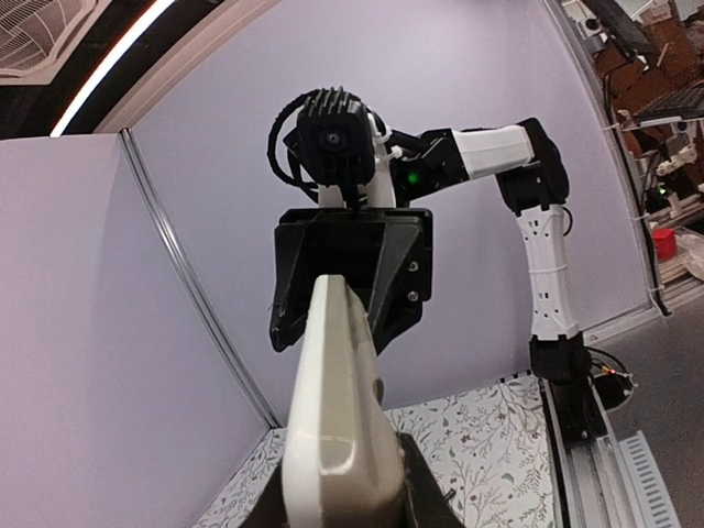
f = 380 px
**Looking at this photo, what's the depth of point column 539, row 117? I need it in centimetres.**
60 cm

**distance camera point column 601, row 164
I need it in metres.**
0.59 m

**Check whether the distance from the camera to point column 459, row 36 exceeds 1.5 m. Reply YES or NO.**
NO

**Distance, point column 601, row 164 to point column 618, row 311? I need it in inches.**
12 in

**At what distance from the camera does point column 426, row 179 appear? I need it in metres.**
0.33 m

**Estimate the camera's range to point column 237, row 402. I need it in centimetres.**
94 cm

